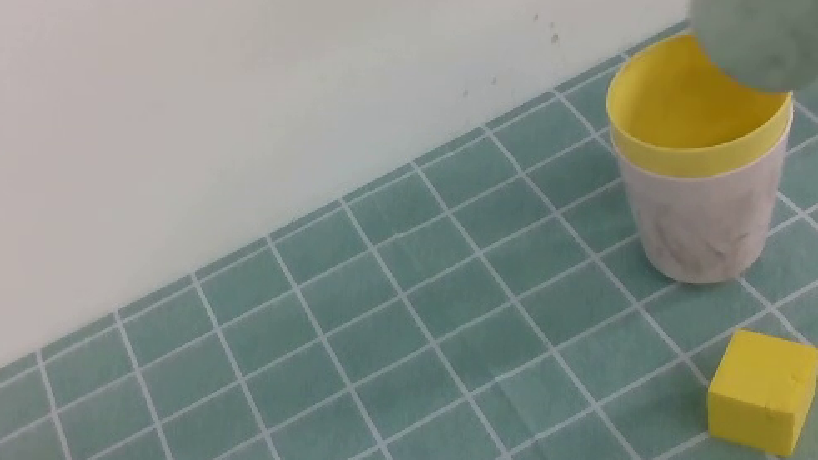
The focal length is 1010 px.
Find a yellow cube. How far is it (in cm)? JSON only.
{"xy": [762, 392], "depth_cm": 41.9}
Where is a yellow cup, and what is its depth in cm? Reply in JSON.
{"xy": [683, 117], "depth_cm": 49.2}
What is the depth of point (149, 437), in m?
0.533
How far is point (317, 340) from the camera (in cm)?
54.8
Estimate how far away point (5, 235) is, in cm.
53.5
